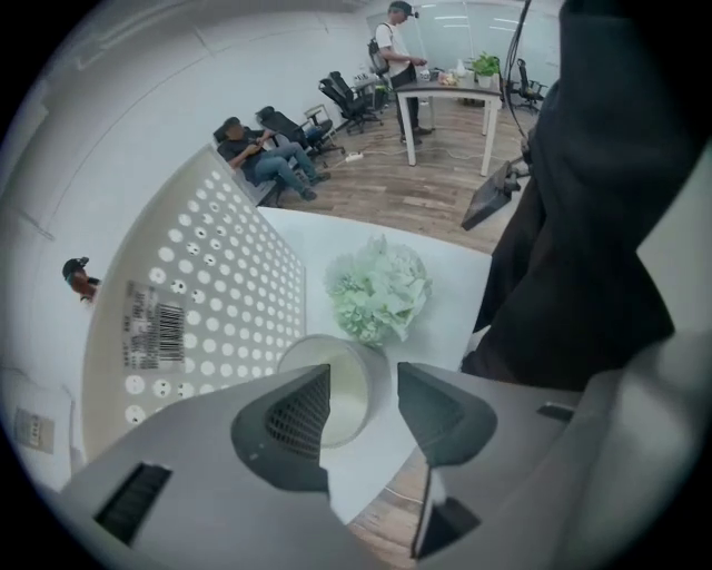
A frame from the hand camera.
Pixel (290, 133) has a depth from the camera of 168cm.
Out of pixel (293, 303) and pixel (347, 269), the one further from the camera is pixel (293, 303).
Measured from the camera, the closer of pixel (378, 275) and pixel (473, 143) is pixel (378, 275).
Given pixel (324, 170) and pixel (378, 256), the farther one from the lens is pixel (324, 170).
The segment joining pixel (293, 303) and pixel (290, 133) has a length of 261cm.
